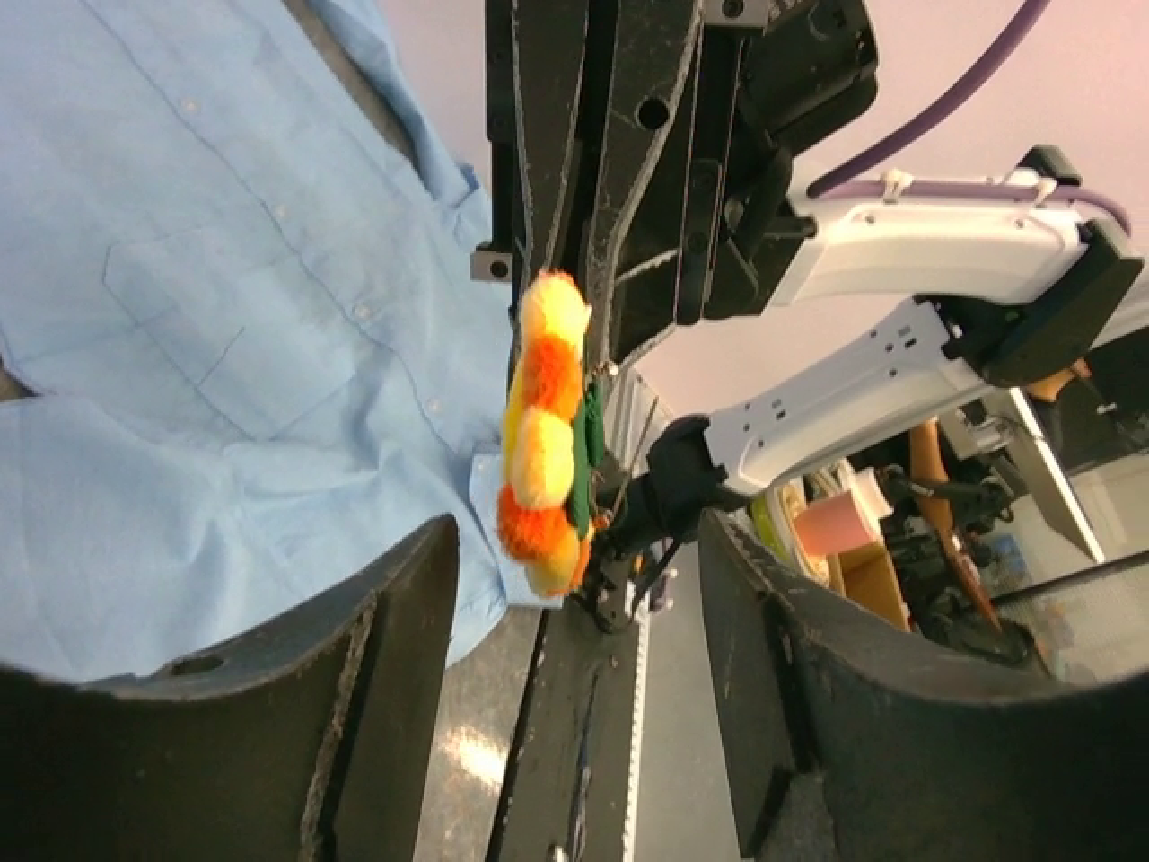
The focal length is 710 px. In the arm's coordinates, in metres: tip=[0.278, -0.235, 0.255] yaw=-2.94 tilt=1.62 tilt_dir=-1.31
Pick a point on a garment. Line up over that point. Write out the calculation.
Garment: at (254, 333)
Where the gripper would land: (93, 775)
Gap right in the image ≈ -0.023 m, ignoring height (the point only appears right of the landing spot because of the viewpoint)
Gap up in the image ≈ 0.249 m
Image right, in the arm's axes = (cos(yaw), sin(yaw)) = (cos(-2.94), sin(-2.94)) = (-0.980, -0.200)
Image up, in the arm's axes = (-sin(yaw), cos(yaw)) = (0.200, -0.980)
Move = gap right × image right + gap up × image up = -0.023 × (-0.980, -0.200) + 0.249 × (0.200, -0.980) = (0.072, -0.239) m
New position = tip + move = (0.278, -0.235) + (0.072, -0.239) = (0.350, -0.474) m
Distance to move = √(0.072² + (-0.239)²) = 0.250 m
Lined up to begin with (within 0.02 m)? 0.250 ≥ 0.02, so no
